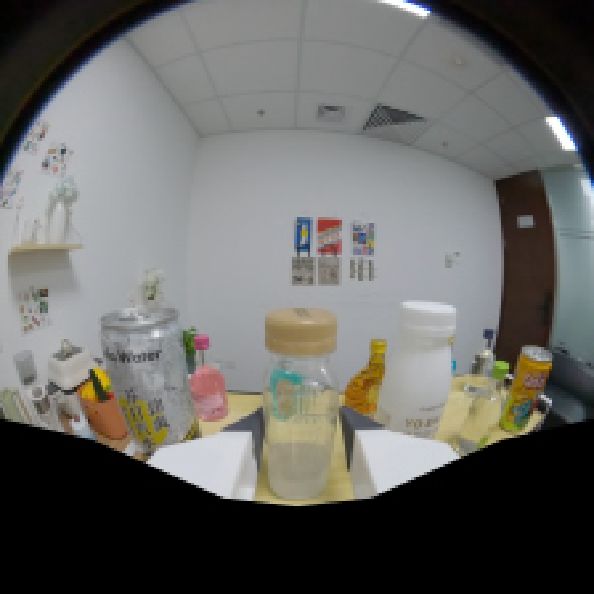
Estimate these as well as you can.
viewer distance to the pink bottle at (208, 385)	222 mm
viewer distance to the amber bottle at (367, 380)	231 mm
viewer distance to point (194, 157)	1721 mm
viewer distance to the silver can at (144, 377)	96 mm
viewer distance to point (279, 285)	1939 mm
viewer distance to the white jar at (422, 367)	119 mm
